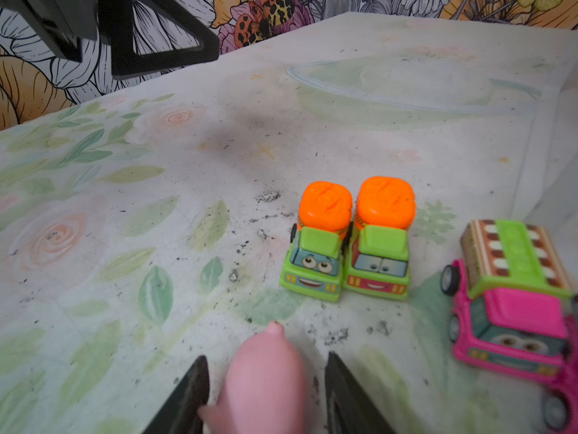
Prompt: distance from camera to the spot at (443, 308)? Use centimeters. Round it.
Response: Its depth is about 12 cm.

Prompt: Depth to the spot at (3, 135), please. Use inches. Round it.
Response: About 12 in from the camera.

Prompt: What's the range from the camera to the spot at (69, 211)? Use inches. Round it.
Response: 7 in, roughly.

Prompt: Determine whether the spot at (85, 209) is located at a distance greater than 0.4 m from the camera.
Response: no

